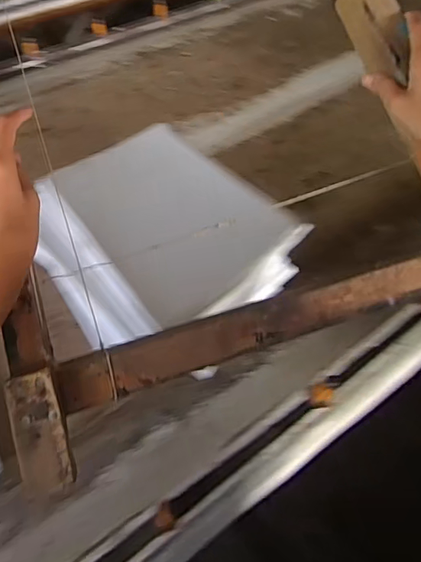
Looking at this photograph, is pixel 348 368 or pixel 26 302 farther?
pixel 348 368

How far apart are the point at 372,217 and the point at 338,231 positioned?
5.0cm

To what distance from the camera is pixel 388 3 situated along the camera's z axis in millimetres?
376

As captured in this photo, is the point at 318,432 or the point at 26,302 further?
the point at 318,432

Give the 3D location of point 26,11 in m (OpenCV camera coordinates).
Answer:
(-0.560, -0.826, 1.094)

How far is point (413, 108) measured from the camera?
0.370m

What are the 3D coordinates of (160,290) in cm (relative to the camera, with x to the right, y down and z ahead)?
(-5.9, 0.4, 49.6)

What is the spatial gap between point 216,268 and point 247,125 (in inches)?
16.54

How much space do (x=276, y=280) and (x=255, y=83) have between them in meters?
0.562

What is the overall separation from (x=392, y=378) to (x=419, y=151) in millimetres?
264

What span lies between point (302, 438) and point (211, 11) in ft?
3.447

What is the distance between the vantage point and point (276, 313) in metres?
0.349

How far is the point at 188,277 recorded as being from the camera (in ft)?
1.627

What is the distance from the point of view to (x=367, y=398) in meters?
0.560

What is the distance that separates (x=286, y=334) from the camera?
0.353 m

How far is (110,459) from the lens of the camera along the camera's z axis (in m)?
0.508

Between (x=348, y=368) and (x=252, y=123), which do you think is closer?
(x=348, y=368)

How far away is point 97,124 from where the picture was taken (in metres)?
0.792

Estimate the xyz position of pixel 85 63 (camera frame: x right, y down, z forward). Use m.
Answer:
(-0.298, -0.526, 0.926)

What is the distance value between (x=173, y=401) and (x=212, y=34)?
907 mm

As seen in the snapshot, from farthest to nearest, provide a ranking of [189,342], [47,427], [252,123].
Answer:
1. [252,123]
2. [189,342]
3. [47,427]

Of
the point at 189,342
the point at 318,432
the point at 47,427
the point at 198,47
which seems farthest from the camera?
the point at 198,47

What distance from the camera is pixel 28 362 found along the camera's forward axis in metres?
0.305
